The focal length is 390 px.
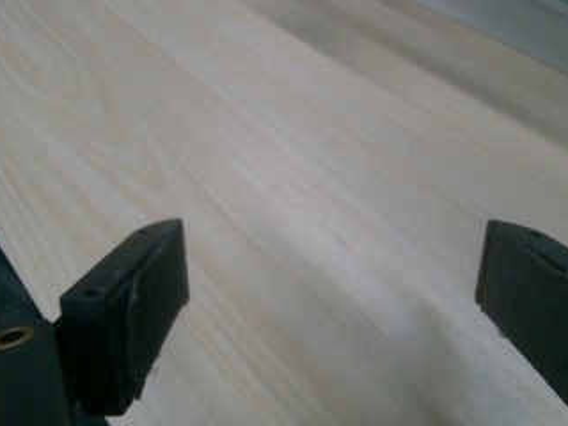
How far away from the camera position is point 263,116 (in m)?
0.168

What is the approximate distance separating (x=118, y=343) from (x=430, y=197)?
0.114 m

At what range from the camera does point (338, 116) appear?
0.163 m

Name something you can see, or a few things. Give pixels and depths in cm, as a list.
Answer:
- tabletop (276, 178): 15.2 cm

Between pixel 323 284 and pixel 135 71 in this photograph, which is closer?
pixel 323 284

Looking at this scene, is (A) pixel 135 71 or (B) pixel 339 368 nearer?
(B) pixel 339 368

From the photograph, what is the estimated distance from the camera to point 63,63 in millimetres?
199

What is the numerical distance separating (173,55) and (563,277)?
18.6 centimetres

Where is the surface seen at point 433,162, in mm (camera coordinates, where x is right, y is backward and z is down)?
(58, -147, -20)

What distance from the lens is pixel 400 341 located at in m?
0.118

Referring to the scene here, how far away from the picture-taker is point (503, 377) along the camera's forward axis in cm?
11.1

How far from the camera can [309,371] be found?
0.383ft

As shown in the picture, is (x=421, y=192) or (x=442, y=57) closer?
(x=421, y=192)

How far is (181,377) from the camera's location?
4.74 inches

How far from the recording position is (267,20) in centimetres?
19.8

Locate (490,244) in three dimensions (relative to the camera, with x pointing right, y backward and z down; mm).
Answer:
(49, -90, 7)

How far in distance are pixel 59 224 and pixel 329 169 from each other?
0.107 metres
